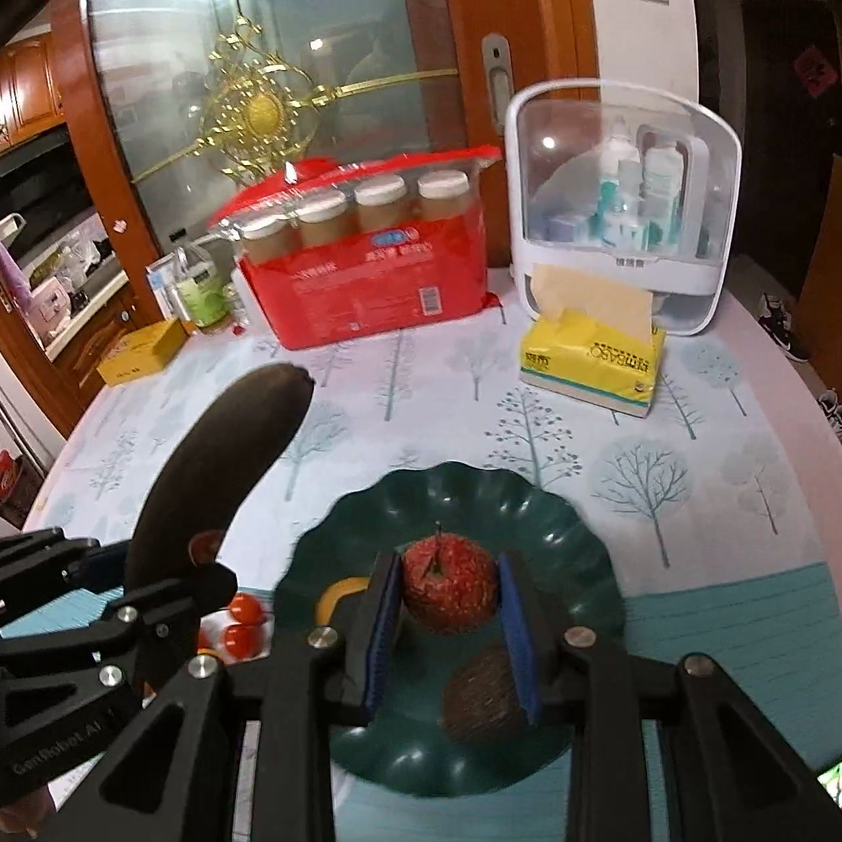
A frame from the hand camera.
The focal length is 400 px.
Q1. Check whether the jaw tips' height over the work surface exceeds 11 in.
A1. nope

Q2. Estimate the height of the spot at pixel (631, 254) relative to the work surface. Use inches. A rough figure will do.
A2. approx. 4 in

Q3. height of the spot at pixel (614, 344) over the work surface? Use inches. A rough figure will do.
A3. approx. 2 in

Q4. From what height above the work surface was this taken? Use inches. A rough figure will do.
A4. approx. 11 in

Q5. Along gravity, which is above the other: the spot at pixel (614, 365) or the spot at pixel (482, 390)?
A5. the spot at pixel (614, 365)

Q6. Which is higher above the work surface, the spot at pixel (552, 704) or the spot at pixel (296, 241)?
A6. the spot at pixel (552, 704)

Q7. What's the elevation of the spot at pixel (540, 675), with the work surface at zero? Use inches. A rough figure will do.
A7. approx. 8 in

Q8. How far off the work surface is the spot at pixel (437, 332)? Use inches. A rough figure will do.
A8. approx. 0 in

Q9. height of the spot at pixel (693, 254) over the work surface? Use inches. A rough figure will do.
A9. approx. 5 in

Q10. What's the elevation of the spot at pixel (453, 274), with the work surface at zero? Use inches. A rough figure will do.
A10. approx. 3 in

